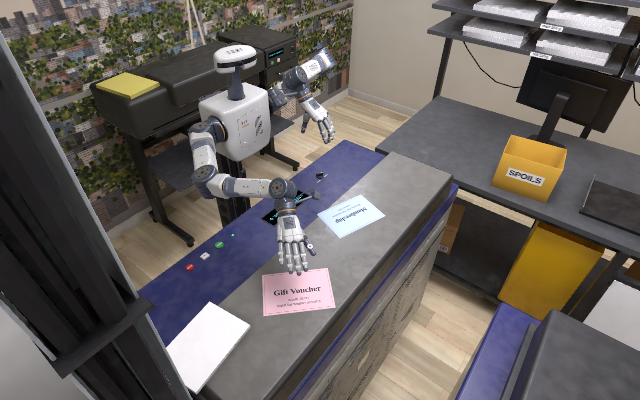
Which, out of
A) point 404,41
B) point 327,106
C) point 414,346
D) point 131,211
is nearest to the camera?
point 414,346

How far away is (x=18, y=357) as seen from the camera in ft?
4.982

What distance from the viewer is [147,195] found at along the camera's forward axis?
283.7cm

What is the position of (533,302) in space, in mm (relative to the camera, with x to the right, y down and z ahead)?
(1217, 584, 2146)

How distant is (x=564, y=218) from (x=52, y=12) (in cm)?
282.9

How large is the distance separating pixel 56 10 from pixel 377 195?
2.032 meters

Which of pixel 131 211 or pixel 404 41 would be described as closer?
pixel 131 211

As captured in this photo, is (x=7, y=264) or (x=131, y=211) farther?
(x=131, y=211)

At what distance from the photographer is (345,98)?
189.47 inches

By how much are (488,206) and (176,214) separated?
2669mm

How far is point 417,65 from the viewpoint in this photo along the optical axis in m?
4.102

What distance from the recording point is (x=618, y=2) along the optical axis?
1.566 m

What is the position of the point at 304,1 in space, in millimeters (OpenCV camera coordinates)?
(-146, -1875, 3555)

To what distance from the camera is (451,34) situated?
2.038m

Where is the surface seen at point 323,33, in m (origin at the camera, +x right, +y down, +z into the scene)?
(0.037, -1.759, 3.976)

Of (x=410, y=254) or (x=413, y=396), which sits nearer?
(x=410, y=254)

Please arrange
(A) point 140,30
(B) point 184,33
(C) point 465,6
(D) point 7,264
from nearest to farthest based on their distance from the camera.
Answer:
1. (D) point 7,264
2. (C) point 465,6
3. (A) point 140,30
4. (B) point 184,33

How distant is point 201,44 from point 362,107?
7.456ft

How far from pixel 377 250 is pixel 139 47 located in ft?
7.208

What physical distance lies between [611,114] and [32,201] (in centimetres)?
236.9

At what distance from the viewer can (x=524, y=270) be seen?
6.794 ft

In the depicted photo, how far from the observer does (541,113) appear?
11.772ft

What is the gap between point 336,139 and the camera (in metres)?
4.069
